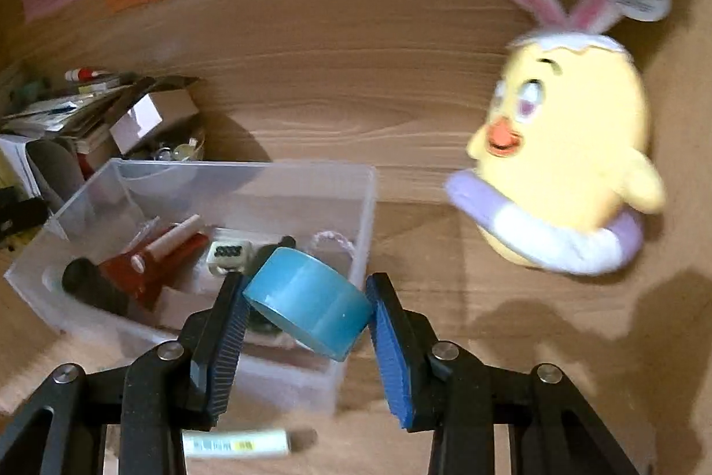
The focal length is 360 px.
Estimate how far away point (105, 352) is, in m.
0.23
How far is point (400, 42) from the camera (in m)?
0.29
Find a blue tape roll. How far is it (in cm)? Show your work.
Location: (296, 290)
Edges: (260, 268), (359, 334)
Size in the image = √((359 - 260)² + (334 - 268)²) = 119 px
True size ≈ 3.5 cm
Distance = focal length · true size / size in the image = 360 · 3.5 / 119 = 10.6 cm
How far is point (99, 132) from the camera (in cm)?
33.6
